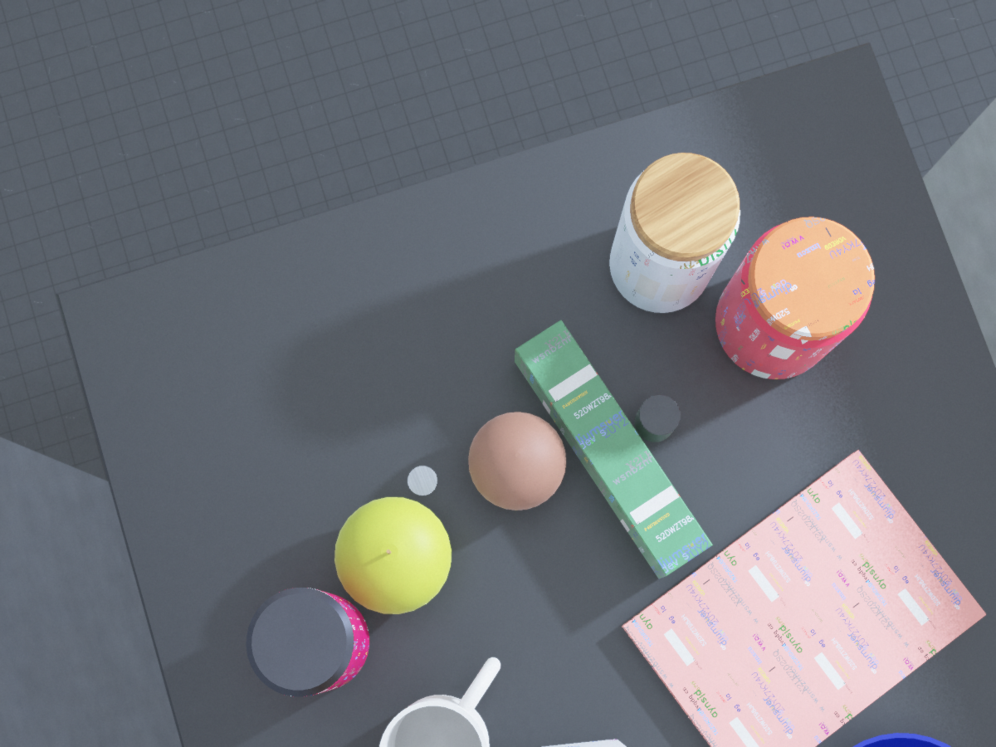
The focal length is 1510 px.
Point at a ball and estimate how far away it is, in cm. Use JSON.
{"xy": [517, 461], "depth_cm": 99.4}
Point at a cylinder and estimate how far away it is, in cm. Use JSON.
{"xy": [657, 417], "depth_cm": 102.9}
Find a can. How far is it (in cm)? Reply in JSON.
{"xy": [306, 642], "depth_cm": 91.9}
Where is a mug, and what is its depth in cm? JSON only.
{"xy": [444, 720], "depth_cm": 102.6}
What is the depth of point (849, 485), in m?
1.044
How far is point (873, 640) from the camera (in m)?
1.025
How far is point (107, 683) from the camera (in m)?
1.603
